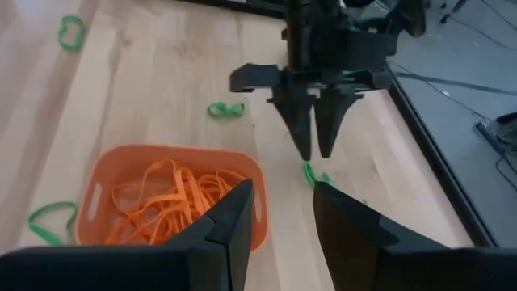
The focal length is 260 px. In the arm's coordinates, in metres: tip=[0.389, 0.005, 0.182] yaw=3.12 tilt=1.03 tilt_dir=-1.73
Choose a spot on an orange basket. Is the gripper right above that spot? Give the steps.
Orange basket: at (123, 165)
Going straight down, the gripper lands at: (225, 280)
Error right in the picture ≈ -0.114 m
Error up in the picture ≈ 0.090 m
Picture right, in the arm's axes = (cos(yaw), sin(yaw)) = (cos(3.12), sin(3.12)) = (-1.000, 0.022)
Picture up, in the arm's axes = (-sin(yaw), cos(yaw)) = (-0.022, -1.000)
Move = error right × picture right + error up × picture up = -0.114 × (-1.000, 0.022) + 0.090 × (-0.022, -1.000) = (0.112, -0.093) m
New position = tip + move = (0.389, 0.005) + (0.112, -0.093) = (0.501, -0.088) m
Length of the move = √(0.112² + (-0.093)²) = 0.146 m
Lined up (within 0.02 m)? 0.146 ≥ 0.02, so no
